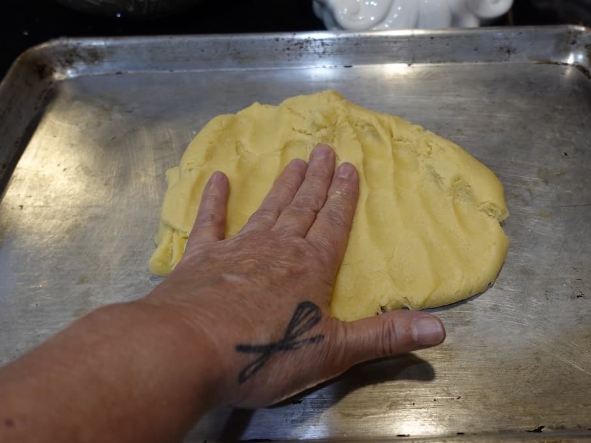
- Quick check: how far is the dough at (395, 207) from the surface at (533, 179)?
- 11.6 centimetres.
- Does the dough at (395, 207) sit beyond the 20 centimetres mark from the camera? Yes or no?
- Yes.
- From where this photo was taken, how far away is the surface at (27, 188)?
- 39.6 centimetres.
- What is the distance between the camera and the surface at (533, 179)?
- 40.4 centimetres.
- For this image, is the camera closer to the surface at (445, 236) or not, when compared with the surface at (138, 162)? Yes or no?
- Yes.
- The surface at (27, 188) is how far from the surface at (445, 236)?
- 29.9 centimetres.
